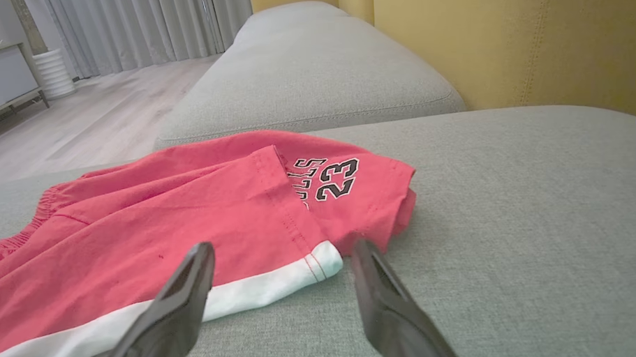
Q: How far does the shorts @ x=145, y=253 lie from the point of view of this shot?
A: The camera depth at the shorts @ x=145, y=253 is 20 centimeters.
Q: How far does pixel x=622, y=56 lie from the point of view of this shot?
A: The camera depth at pixel x=622, y=56 is 50 centimeters.
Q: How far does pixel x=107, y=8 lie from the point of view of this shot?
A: The camera depth at pixel x=107, y=8 is 325 centimeters.
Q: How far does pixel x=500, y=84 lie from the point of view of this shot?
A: The camera depth at pixel x=500, y=84 is 58 centimeters.
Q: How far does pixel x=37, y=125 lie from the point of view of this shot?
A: The camera depth at pixel x=37, y=125 is 211 centimeters.
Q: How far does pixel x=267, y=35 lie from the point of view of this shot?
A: The camera depth at pixel x=267, y=35 is 117 centimeters.
